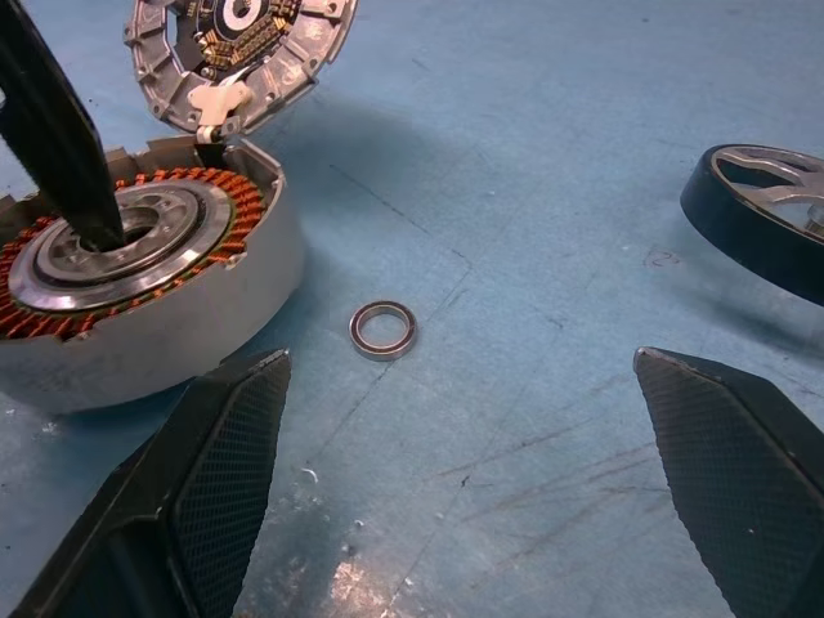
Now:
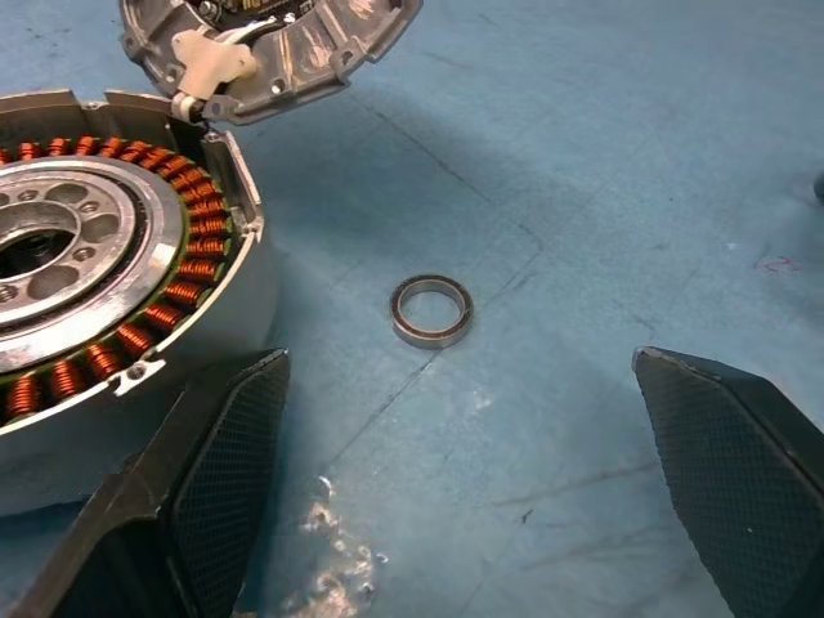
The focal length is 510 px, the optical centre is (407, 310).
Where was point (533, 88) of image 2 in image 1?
[461, 125]
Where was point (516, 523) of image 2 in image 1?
[458, 487]
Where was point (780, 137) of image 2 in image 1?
[668, 148]
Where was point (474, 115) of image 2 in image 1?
[411, 156]
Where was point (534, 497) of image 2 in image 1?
[471, 466]
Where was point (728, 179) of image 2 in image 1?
[623, 191]
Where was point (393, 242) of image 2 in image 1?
[349, 276]
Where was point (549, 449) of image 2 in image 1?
[481, 429]
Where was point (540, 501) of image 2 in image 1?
[475, 468]
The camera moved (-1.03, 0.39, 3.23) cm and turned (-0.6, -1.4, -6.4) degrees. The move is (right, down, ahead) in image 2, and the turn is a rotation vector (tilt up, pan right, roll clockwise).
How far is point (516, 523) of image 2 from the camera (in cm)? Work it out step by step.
In image 1: (458, 487)
Lens distortion: small
Corrected for the turn = (458, 487) rotated by (0.6, 1.4, 6.4) degrees = (451, 487)
Disparity in x = 451 - 516 = -65 px
Pixels from centre = 451 - 407 = 44 px
Depth = (focal length * move right - pixels from centre * move ahead) / disparity = (510 * (-1.03) - 44 * 3.23) / (-65) = (-525.3 - 142.12) / (-65) = -667.42 / (-65) = 10.3 cm
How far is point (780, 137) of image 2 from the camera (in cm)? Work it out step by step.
In image 1: (668, 148)
Lens distortion: small
Corrected for the turn = (668, 148) rotated by (0.6, 1.4, 6.4) degrees = (702, 171)
Disparity in x = 702 - 780 = -78 px
Pixels from centre = 702 - 407 = 295 px
Depth = (focal length * move right - pixels from centre * move ahead) / disparity = (510 * (-1.03) - 295 * 3.23) / (-78) = (-525.3 - 952.85) / (-78) = -1478.15 / (-78) = 19.0 cm
